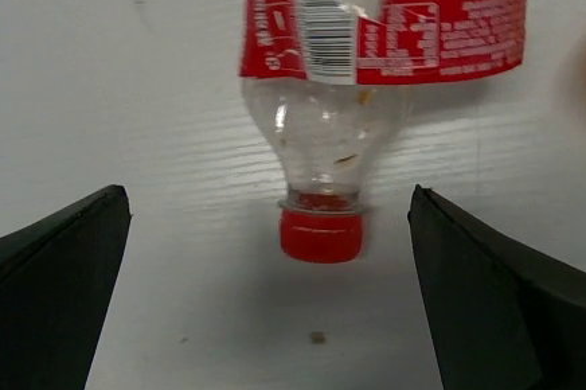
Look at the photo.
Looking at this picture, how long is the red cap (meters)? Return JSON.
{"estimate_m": 0.030}
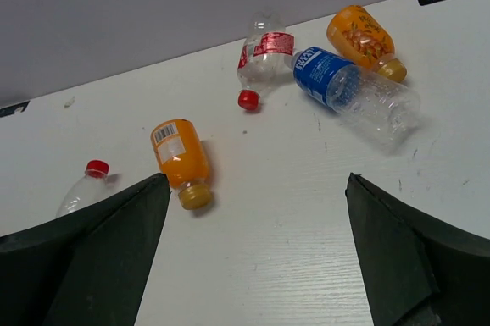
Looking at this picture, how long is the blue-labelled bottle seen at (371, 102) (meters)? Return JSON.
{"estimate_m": 0.180}
